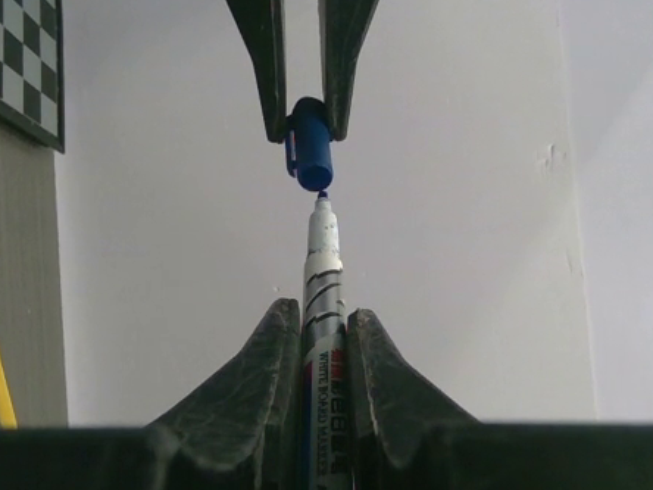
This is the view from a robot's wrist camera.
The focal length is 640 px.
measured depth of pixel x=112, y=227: 72 cm
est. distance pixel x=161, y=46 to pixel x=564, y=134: 47 cm
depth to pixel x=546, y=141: 72 cm
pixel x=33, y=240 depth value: 64 cm
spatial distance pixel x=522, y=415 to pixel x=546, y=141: 31 cm
